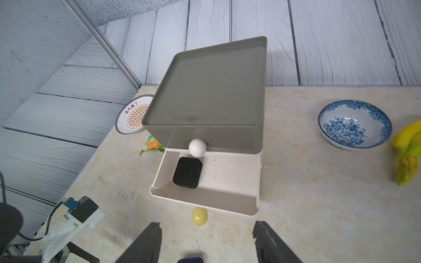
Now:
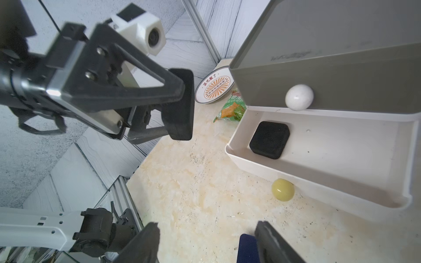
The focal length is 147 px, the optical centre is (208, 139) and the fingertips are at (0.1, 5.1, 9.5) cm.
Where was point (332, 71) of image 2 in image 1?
[212, 132]
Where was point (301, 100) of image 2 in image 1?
[198, 151]
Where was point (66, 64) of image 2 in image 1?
out of view
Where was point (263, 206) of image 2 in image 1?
[193, 226]
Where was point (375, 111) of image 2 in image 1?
[241, 152]
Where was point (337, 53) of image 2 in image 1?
[211, 124]
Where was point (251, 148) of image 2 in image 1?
[174, 182]
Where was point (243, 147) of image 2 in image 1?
[168, 181]
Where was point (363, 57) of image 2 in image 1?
[224, 128]
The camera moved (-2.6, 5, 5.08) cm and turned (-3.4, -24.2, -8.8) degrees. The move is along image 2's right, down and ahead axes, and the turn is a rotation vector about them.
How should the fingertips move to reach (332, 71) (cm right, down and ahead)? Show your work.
In image 1: (212, 132)
Lens distortion: small
With the camera's turn undone = (212, 132) rotated by (3.4, 24.2, 8.8) degrees = (281, 128)
Disparity in y = 128 - 71 = 57 px
Pixels from centre = 128 - 139 = -11 px
Depth = (focal length * move down - pixels from centre * move ahead) / disparity = (147 * 5 - (-11) * 5.08) / 57 = (735 - (-55.88)) / 57 = 790.88 / 57 = 13.9 cm
Right of the camera ~ 11.7 cm
Down from the camera ~ -6.0 cm
From the fingertips = (right, down, depth) - fingertips = (11.7, -6.0, 13.9) - (0.1, 5.1, 9.5) = (11.6, -11.1, 4.4) cm
Would closing now pinch that exact spot? no
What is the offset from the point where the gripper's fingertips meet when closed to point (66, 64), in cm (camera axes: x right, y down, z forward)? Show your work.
In image 1: out of view, so can't triangulate
Estimated depth ~ 10.4 cm
Right of the camera ~ -10.0 cm
Down from the camera ~ -5.0 cm
From the fingertips = (right, down, depth) - fingertips = (-10.0, -5.0, 10.4) - (0.1, 5.1, 9.5) = (-10.1, -10.1, 0.9) cm
Would closing now pinch that exact spot? no
